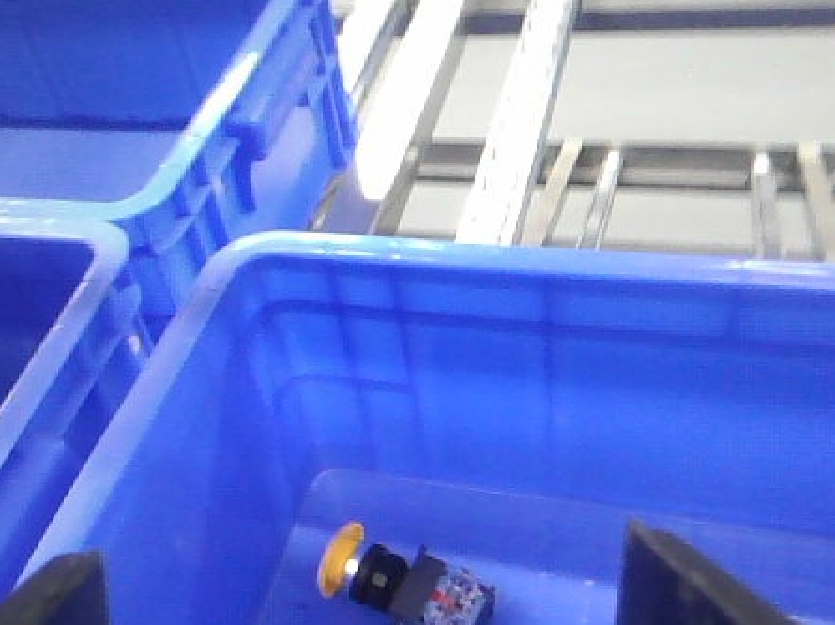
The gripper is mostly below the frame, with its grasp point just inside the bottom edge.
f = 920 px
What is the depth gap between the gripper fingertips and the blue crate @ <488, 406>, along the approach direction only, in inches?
Around 11.8 in forward.
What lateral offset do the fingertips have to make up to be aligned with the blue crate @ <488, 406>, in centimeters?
6.3 cm to the right or so.
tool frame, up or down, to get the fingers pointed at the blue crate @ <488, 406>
Move the gripper down.
